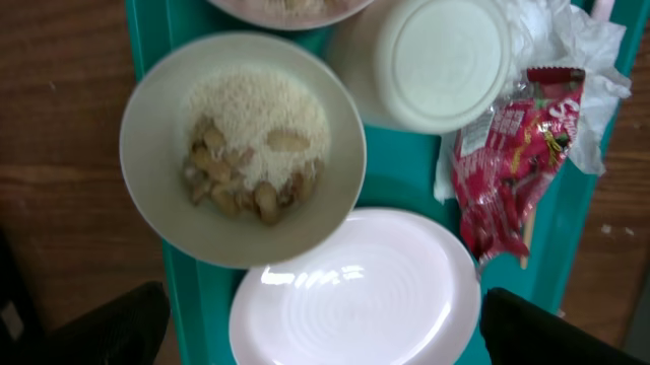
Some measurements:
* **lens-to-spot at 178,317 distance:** 225mm.
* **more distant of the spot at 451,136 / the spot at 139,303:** The spot at 451,136.
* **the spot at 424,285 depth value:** 257mm.
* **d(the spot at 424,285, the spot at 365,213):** 94mm.
